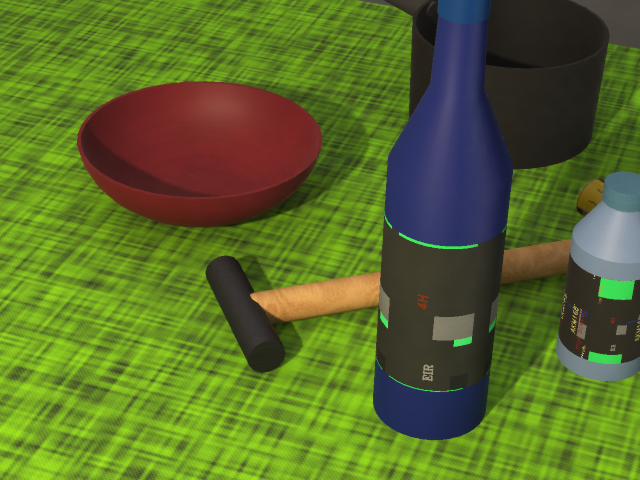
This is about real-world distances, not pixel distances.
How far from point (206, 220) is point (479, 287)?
289mm

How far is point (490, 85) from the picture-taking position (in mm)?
1237

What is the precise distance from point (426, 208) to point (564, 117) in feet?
1.357

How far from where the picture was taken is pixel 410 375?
953mm

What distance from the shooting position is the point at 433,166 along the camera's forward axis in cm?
87.5

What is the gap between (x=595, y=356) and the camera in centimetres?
102.5

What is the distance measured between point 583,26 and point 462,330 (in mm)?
500

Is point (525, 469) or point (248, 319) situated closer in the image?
point (525, 469)

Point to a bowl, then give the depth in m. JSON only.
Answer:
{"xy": [199, 151], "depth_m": 1.270}

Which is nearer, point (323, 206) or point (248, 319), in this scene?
point (248, 319)

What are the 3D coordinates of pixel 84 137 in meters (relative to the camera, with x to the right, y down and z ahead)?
(-0.188, -0.082, 1.199)

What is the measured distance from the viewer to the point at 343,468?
3.117 feet

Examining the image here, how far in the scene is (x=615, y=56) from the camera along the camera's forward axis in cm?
147.3

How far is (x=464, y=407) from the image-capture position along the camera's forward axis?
96.8 cm

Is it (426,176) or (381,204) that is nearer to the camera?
(426,176)

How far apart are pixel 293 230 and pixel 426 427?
0.875 ft

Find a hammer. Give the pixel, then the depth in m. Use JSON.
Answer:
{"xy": [333, 297], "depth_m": 1.074}

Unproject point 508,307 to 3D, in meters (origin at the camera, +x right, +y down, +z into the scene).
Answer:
(0.139, 0.050, 1.105)

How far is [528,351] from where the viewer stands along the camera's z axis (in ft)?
3.479
